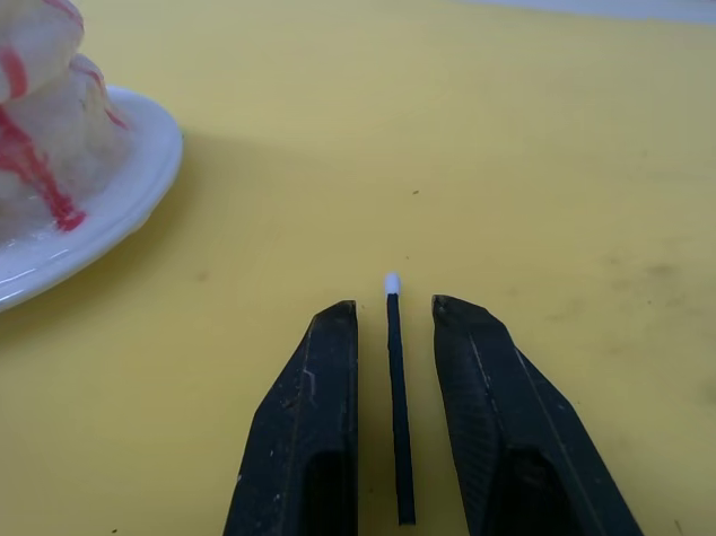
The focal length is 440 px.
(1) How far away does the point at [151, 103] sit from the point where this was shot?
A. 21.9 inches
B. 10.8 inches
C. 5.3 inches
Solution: C. 5.3 inches
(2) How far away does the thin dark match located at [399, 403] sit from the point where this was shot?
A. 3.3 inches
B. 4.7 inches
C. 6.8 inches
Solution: A. 3.3 inches
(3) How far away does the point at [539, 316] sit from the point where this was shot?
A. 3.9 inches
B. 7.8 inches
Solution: A. 3.9 inches
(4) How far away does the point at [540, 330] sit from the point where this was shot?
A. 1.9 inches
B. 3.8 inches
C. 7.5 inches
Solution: B. 3.8 inches
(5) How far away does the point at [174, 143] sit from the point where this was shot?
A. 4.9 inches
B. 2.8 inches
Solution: A. 4.9 inches
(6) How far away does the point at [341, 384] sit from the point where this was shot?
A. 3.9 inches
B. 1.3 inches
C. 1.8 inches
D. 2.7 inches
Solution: D. 2.7 inches
